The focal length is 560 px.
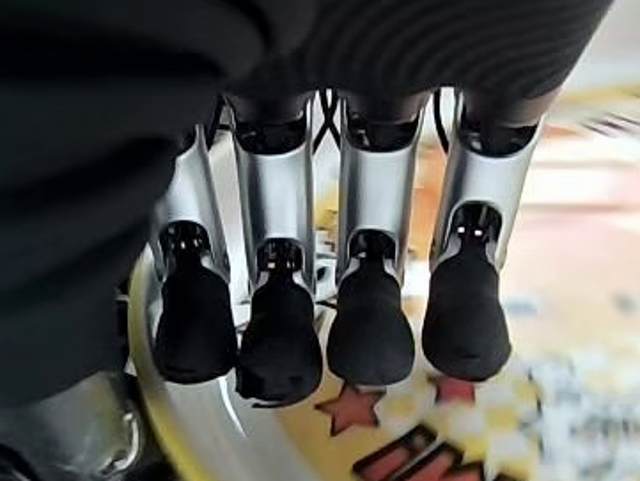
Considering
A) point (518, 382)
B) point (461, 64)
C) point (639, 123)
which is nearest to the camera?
point (461, 64)

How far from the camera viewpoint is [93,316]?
0.08 metres

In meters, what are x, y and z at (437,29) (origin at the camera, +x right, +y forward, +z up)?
(0.015, 0.075, 0.026)

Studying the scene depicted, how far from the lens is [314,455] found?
12.9cm

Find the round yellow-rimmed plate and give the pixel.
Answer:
(637, 469)

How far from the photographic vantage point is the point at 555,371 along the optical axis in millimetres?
141

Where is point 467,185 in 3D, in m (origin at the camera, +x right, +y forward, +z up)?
(0.029, 0.113, 0.010)

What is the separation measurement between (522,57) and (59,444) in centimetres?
10.0

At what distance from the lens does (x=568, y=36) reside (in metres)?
0.08

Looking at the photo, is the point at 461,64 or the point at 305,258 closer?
the point at 461,64

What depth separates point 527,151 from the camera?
111 millimetres

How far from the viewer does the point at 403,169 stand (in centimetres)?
12.6

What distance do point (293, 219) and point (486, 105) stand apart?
52mm

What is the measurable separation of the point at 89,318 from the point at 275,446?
0.210ft

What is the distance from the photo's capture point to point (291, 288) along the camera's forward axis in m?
0.13

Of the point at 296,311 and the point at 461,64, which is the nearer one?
the point at 461,64

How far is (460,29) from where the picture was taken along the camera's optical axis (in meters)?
0.07

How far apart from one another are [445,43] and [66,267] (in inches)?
2.22
